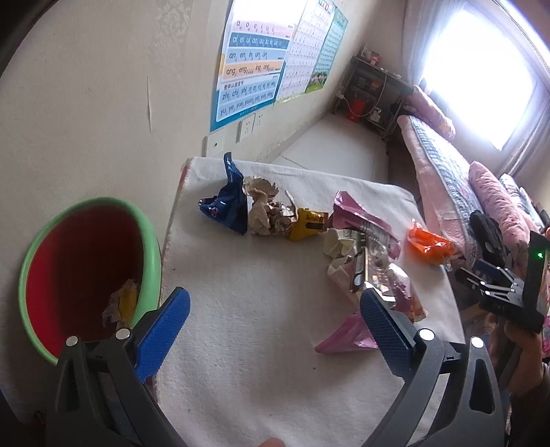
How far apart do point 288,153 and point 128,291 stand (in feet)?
3.823

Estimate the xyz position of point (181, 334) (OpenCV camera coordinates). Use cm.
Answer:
(-10.1, 11.0, 19.1)

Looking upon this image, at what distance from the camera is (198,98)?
393mm

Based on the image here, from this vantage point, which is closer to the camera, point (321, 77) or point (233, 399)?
point (233, 399)

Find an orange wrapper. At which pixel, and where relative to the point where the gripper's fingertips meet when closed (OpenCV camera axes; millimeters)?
(428,246), offset (306, -6, 212)

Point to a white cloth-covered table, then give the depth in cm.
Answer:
(261, 330), 22.0 cm

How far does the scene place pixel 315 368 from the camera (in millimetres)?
206

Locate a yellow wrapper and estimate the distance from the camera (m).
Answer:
[308,223], 0.286 m

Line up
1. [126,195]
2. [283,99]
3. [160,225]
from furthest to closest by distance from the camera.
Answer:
[283,99] → [160,225] → [126,195]

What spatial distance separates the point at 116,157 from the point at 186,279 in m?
0.271

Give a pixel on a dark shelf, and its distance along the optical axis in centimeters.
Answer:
(375,93), 176.8 centimeters

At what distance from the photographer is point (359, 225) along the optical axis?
0.950 feet

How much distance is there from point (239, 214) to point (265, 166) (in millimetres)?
147

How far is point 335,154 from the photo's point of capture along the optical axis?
1422mm

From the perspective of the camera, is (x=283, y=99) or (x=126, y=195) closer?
(x=126, y=195)

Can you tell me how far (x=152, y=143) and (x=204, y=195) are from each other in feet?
0.641

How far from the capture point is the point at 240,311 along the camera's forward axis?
0.227m

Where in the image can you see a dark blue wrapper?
(229, 203)

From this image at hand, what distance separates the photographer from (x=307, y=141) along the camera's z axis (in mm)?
1416

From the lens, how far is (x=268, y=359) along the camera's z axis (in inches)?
7.93

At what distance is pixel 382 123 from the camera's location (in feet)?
6.259

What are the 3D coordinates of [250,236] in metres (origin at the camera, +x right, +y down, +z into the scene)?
(-0.035, 0.006, 0.290)
